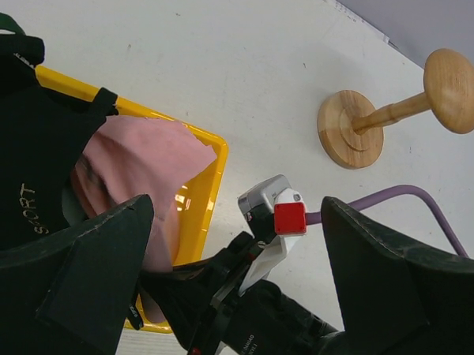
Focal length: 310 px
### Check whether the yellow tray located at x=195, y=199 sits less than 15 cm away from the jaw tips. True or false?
False

